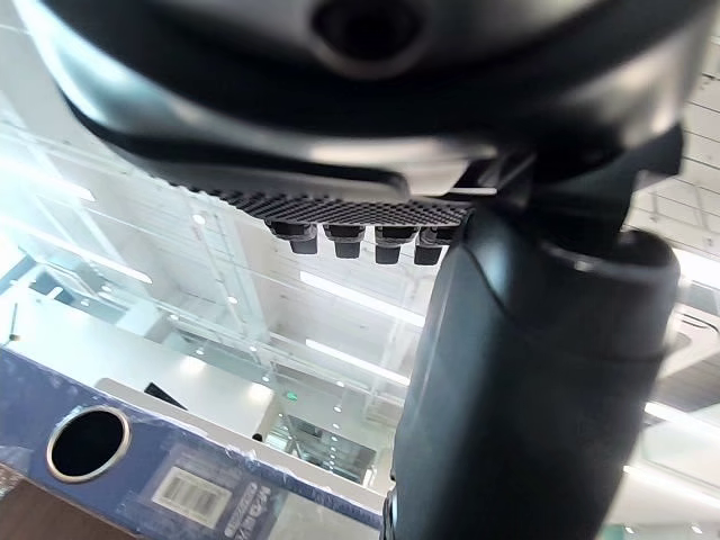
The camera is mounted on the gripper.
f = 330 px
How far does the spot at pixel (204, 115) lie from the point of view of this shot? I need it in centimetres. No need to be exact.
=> Around 4 cm.
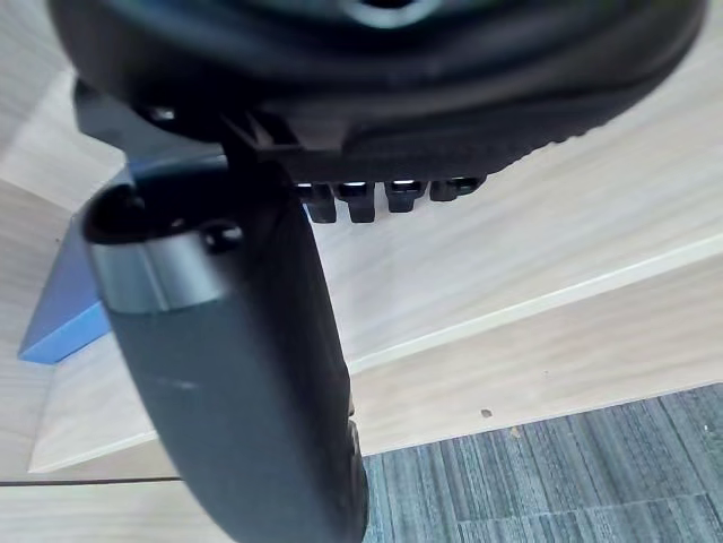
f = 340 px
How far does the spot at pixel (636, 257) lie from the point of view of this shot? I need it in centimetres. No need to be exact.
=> Around 13 cm.
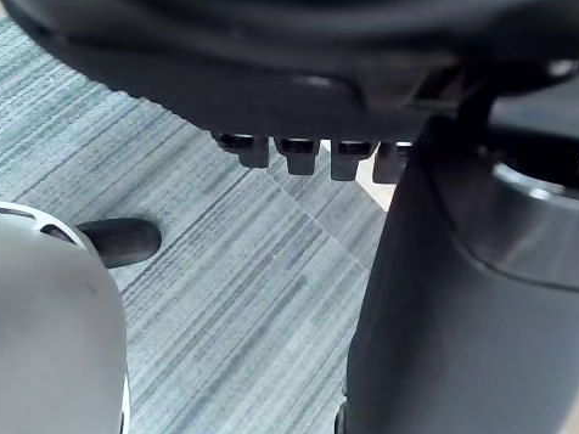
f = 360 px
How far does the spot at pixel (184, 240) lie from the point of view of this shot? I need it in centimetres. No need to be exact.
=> Around 58 cm.
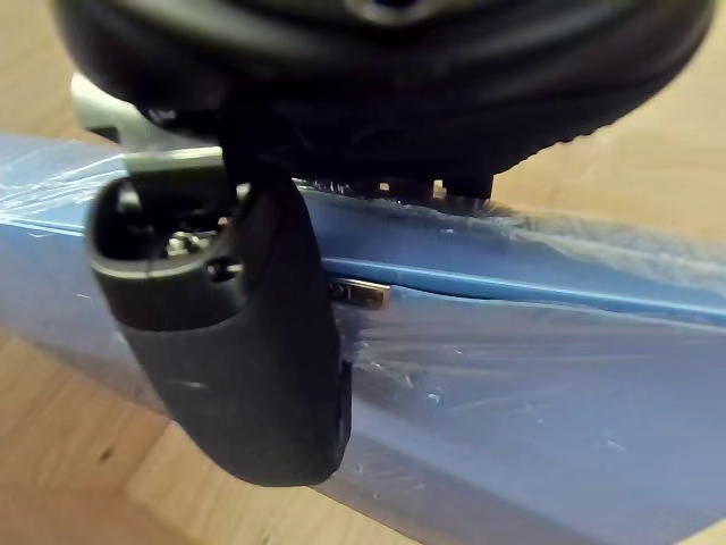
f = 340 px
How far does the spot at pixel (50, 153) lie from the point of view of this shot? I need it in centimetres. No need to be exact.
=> Around 12 cm.
